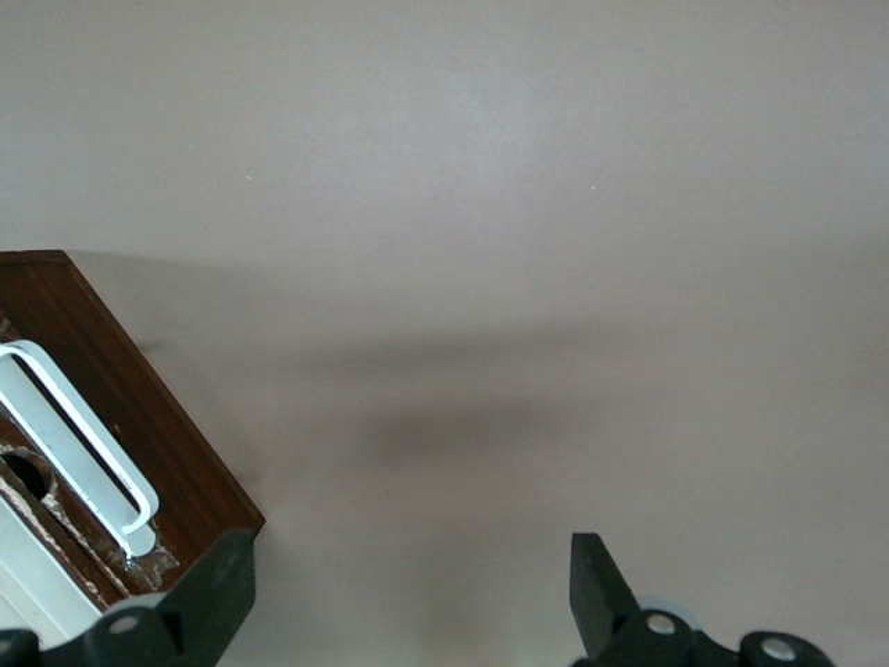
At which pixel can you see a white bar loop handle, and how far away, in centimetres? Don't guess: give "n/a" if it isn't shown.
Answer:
column 78, row 442, 41.3 cm
